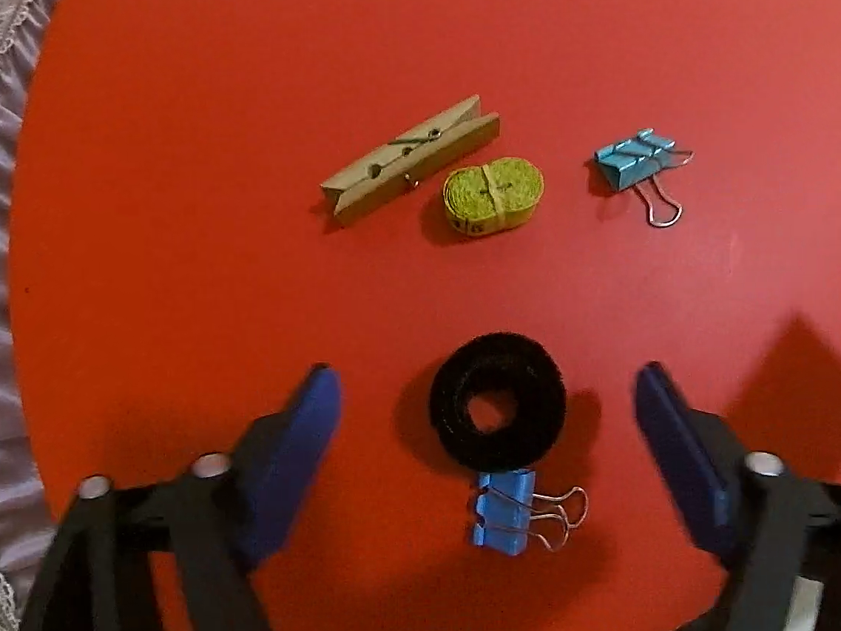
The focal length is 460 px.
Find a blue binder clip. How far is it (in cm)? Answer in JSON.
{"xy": [504, 512], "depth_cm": 11.6}
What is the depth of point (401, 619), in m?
0.110
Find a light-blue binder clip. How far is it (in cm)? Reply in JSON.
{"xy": [635, 159], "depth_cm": 14.2}
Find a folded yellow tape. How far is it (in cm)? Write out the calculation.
Pixel: (495, 194)
Edge pixels: (445, 209), (544, 184)
Size in the image = √((544 - 445)² + (209 - 184)²) = 102 px
Physical size ≈ 3.1 cm
Distance from the camera = focal length × physical size / size in the image = 460 × 3.1 / 102 = 14.0 cm
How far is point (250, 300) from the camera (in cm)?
13.7
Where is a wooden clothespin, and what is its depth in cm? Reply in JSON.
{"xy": [410, 159], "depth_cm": 13.8}
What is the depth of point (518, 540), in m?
0.113
